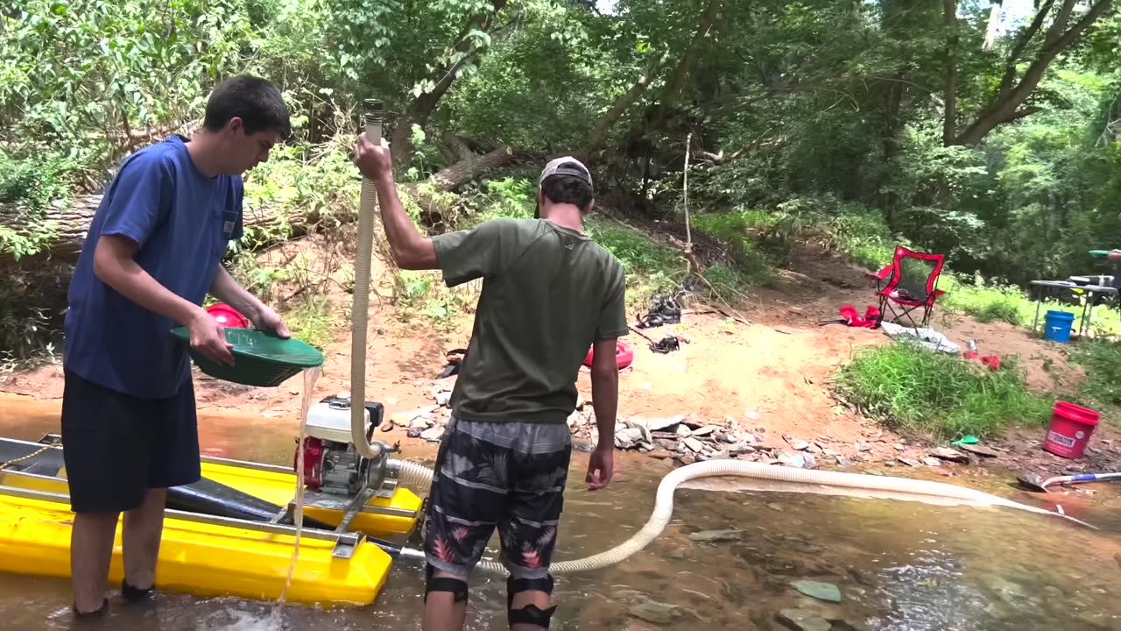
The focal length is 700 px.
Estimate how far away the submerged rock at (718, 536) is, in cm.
399.4
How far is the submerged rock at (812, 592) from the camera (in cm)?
340.2
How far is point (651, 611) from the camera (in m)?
3.06
